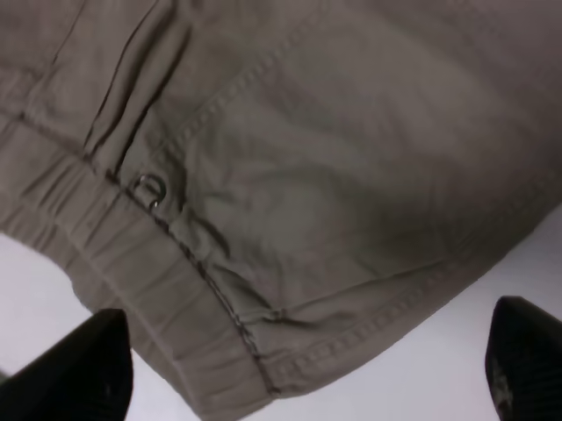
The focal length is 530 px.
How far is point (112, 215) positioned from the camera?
29.2cm

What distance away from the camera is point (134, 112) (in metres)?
0.302

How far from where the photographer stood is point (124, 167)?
0.981ft

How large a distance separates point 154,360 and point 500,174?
0.218 metres

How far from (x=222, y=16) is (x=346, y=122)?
0.324ft

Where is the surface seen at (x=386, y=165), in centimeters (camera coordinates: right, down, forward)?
(6.1, -2.5, 30.7)

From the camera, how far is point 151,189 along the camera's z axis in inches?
11.54

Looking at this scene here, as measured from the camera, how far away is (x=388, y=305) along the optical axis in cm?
29.7

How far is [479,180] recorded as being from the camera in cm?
30.0

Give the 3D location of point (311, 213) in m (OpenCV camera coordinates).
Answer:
(0.018, 0.003, 0.307)

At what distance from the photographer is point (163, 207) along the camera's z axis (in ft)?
0.959

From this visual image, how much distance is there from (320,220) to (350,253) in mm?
25

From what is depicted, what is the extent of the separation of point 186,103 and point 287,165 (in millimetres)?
71

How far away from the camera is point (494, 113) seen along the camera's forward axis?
304 millimetres

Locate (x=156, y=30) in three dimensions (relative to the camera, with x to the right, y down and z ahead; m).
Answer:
(-0.068, -0.099, 0.297)

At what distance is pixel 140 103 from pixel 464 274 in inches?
8.04

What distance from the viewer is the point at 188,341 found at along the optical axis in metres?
0.285

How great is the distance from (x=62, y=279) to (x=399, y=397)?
202 millimetres
